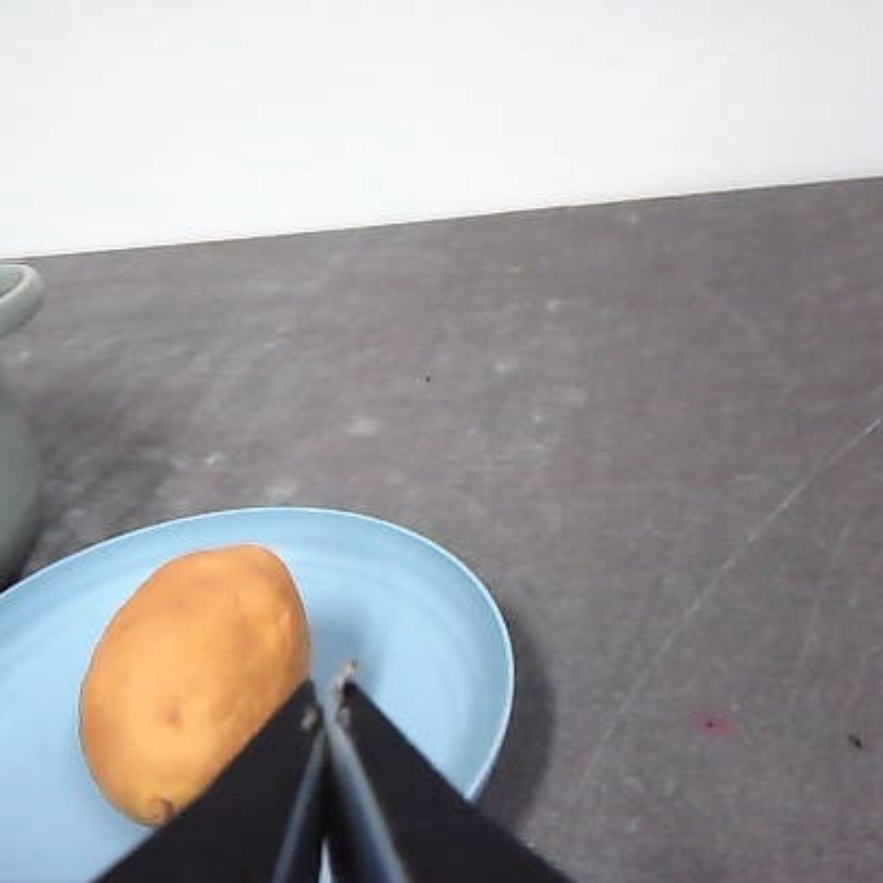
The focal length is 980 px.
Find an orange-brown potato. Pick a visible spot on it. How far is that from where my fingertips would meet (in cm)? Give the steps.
Where the fingertips would meet: pixel (326, 706), depth ≈ 13.4 cm
Orange-brown potato: pixel (202, 656), depth ≈ 26.0 cm
Forward = object depth − fingertip depth = 26.0 − 13.4 = 12.6 cm
Right of the fingertips ≈ -3.3 cm
Down from the fingertips ≈ 1.1 cm
Total distance = √(forward² + right² + down²) = √(12.6² + (-3.3)² + 1.1²) = 13.1 cm
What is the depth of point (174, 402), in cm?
55.0
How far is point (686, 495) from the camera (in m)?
0.381
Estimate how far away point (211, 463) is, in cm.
47.9
